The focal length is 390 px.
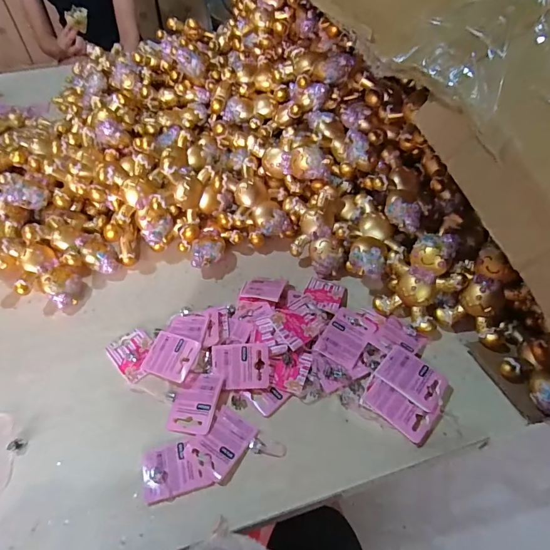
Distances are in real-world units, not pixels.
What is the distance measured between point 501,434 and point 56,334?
49.43 inches

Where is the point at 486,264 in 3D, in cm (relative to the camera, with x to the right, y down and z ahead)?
(23.0, -1.1, 42.7)

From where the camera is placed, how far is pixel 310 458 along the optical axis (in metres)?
0.370

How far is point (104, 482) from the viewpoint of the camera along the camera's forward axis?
0.362 m

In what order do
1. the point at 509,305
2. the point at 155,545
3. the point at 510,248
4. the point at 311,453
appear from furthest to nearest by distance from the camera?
the point at 509,305 > the point at 311,453 > the point at 155,545 > the point at 510,248

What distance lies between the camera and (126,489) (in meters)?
0.354

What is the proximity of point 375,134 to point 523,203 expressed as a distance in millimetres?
279

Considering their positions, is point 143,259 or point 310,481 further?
point 143,259

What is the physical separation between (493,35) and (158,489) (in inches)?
17.81

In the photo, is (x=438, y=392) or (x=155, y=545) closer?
(x=155, y=545)

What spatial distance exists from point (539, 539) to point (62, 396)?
131.6 centimetres

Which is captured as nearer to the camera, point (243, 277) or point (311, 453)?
point (311, 453)

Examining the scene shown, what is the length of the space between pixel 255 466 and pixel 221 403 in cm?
7.0

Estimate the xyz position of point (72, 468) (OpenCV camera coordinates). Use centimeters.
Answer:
(-19.2, 18.4, 37.3)

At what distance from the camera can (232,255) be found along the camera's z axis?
565mm

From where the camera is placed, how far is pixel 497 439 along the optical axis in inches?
46.66

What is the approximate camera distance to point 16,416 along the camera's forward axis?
406mm

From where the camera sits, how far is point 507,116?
271 mm

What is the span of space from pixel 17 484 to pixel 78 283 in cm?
23.2

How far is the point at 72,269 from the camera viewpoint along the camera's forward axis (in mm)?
513

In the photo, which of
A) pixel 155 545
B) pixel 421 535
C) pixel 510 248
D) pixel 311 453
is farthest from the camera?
pixel 421 535

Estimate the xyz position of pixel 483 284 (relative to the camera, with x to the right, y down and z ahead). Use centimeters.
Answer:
(22.6, 1.1, 42.5)

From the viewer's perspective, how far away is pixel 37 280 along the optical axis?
484 mm
